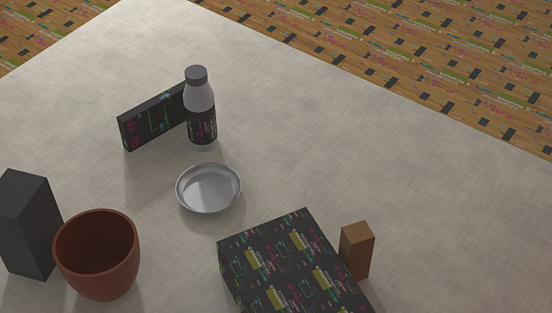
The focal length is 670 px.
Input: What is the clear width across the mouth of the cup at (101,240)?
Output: approximately 88 millimeters
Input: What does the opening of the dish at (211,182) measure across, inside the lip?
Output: approximately 87 millimeters
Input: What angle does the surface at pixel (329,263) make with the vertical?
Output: approximately 90°
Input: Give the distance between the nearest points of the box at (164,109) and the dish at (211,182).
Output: approximately 91 millimeters
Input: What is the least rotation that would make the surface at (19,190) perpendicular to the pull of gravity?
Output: approximately 0°
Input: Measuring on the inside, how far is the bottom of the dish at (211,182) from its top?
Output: approximately 11 millimeters
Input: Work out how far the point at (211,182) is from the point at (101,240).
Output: approximately 173 millimeters
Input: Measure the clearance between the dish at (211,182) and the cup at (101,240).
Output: approximately 93 millimeters
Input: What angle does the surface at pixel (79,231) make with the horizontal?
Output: approximately 85°
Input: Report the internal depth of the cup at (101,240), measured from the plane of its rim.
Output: approximately 76 millimeters
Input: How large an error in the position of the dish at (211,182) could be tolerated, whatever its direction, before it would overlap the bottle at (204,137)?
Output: approximately 34 millimeters
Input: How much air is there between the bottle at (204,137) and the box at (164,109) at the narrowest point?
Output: approximately 31 millimeters
